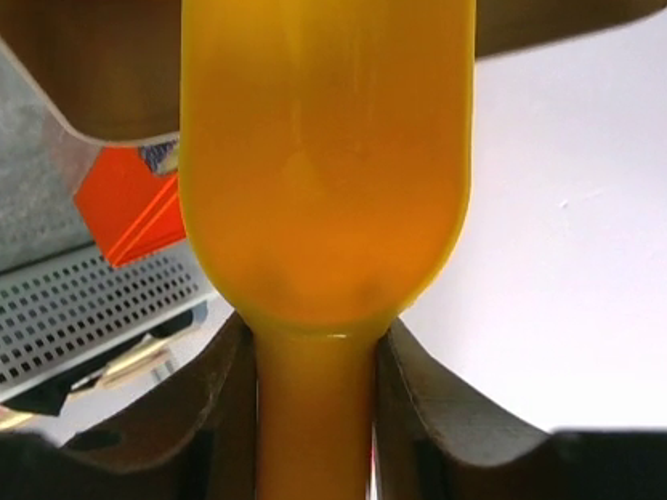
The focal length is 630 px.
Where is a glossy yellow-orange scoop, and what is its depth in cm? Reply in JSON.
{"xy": [329, 15], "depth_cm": 9.4}
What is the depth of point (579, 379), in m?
0.579
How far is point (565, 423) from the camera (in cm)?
59.7
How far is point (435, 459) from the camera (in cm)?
6.0
